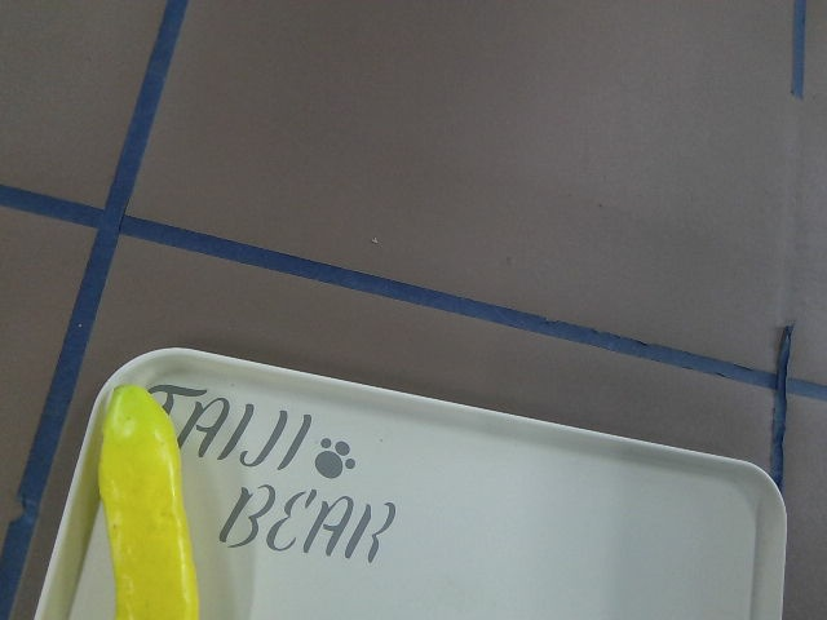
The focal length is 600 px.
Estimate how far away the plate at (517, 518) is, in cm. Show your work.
Actual size ≈ 37.6 cm
Opposite edges: (73, 483), (774, 483)
Size in the image = 774 - 73 = 701 px
Distance from the camera = focal length × actual size / size in the image = 600 × 37.6 / 701 = 32.2 cm
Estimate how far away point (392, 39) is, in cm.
34.6
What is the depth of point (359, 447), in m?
0.304
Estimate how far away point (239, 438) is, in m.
0.289
